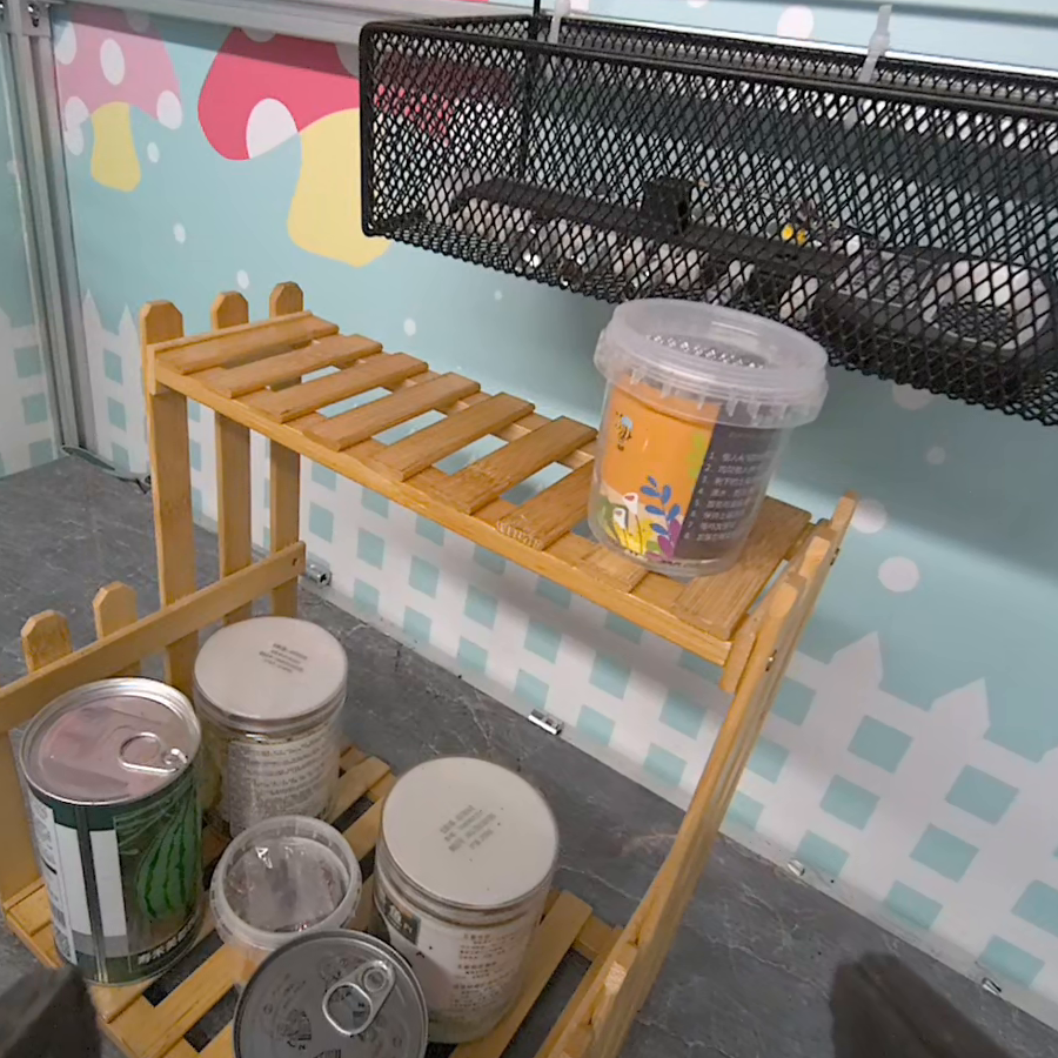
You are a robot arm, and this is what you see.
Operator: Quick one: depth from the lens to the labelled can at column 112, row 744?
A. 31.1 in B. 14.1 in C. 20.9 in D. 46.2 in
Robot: B. 14.1 in
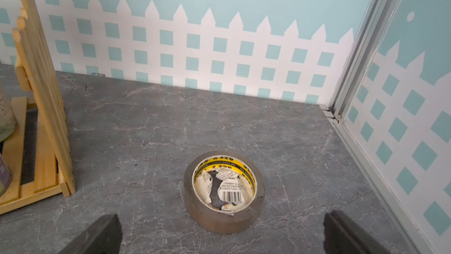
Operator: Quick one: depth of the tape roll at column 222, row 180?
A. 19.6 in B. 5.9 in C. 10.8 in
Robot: C. 10.8 in
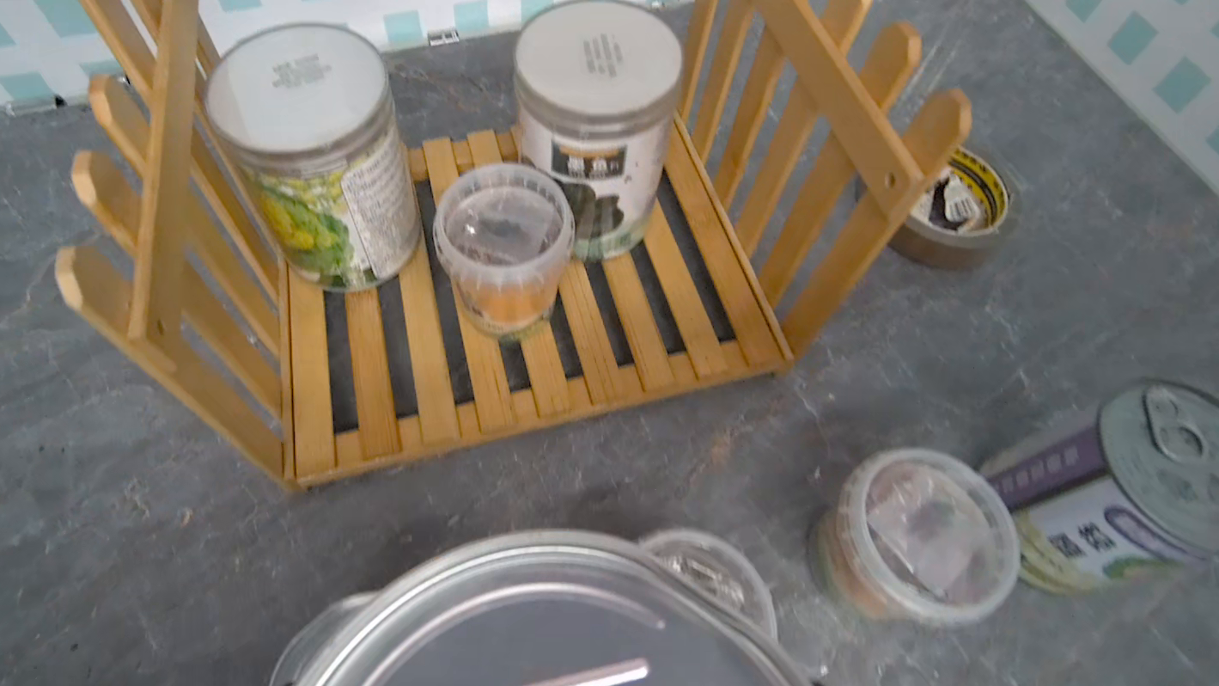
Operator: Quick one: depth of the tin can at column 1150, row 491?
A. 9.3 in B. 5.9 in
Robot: A. 9.3 in
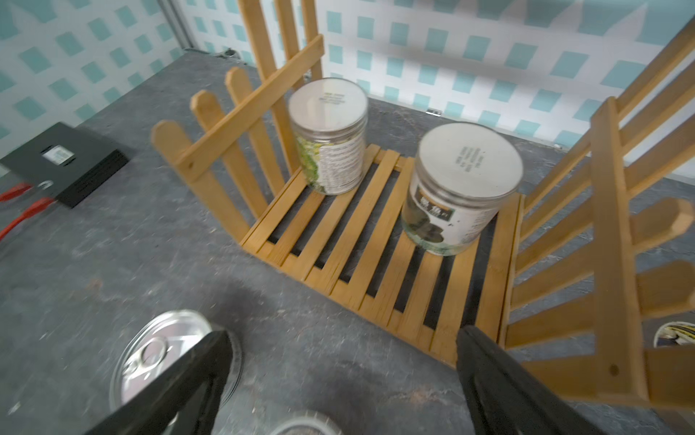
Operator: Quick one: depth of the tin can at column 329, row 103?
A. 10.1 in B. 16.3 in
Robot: A. 10.1 in
